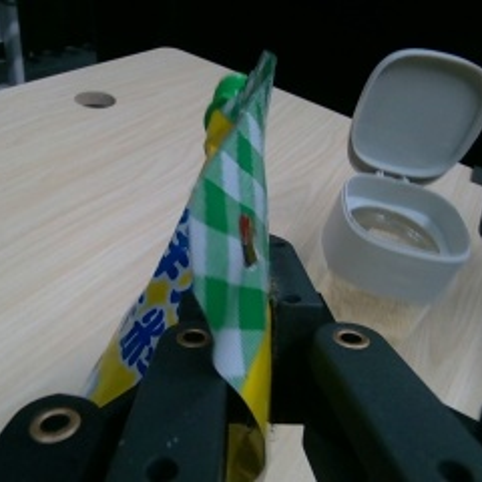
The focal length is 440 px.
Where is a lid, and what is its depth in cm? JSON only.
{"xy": [424, 105], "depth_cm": 26.8}
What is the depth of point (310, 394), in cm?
7.5
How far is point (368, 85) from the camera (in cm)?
26.6
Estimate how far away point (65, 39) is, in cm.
241.1
